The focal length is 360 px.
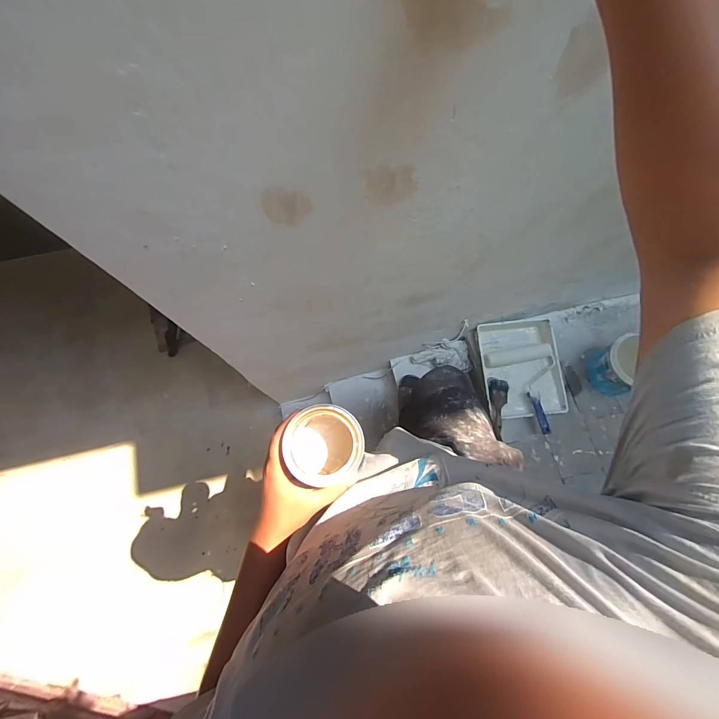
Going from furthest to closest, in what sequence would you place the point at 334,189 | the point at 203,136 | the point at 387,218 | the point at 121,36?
the point at 387,218 > the point at 334,189 > the point at 203,136 > the point at 121,36

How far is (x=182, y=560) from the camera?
68.18 inches

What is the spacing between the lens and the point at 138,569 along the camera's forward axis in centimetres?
173.6

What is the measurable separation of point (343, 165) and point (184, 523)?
1.87 meters

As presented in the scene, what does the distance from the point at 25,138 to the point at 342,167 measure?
354 millimetres

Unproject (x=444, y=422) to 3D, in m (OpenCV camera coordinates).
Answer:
(0.184, 0.136, 0.778)

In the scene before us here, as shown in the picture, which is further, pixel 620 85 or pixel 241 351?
pixel 241 351

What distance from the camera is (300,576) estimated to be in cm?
32.9

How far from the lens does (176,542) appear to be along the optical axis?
1.75 metres

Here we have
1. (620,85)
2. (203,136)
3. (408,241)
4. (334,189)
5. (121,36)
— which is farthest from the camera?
(408,241)

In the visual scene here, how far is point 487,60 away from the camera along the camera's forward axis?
0.42 meters

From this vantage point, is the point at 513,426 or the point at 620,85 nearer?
the point at 620,85

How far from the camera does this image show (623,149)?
0.28m

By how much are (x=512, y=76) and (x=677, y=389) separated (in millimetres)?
406

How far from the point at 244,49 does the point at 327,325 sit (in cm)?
72.6

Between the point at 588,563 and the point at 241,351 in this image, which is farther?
the point at 241,351

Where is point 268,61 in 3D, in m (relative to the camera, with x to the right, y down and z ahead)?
(-0.092, -0.302, 0.365)

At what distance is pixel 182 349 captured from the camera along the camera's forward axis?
6.722ft

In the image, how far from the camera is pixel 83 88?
34.3 cm

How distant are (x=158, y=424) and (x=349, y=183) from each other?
1826mm

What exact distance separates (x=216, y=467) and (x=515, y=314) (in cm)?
161.7

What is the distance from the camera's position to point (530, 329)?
1.42m

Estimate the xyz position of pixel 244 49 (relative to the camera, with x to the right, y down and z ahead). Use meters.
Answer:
(-0.112, -0.302, 0.351)
